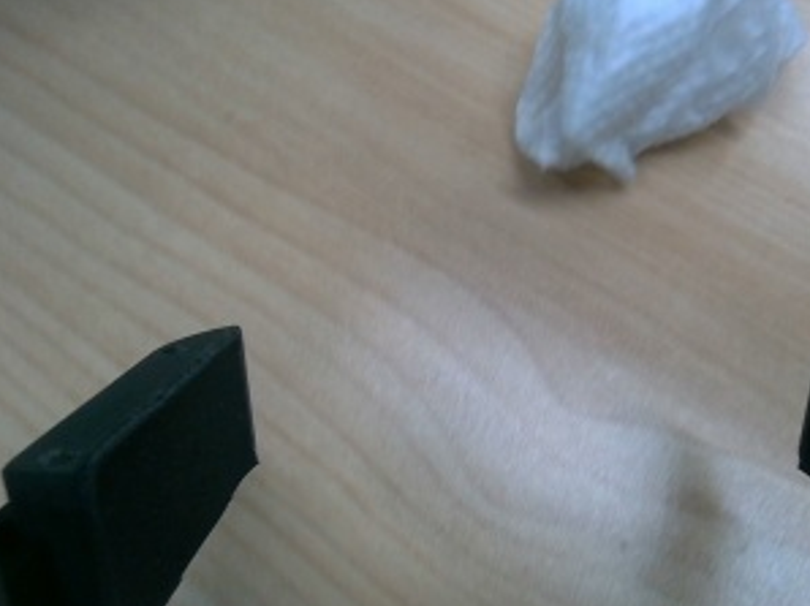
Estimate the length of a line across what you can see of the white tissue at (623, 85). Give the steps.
Real size ~ 6.1 cm
Endpoints: (525, 85), (770, 85)
Size in the image = 770 - 525 = 245 px
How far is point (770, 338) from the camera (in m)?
0.134
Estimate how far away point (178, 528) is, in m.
0.072
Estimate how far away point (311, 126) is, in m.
0.161
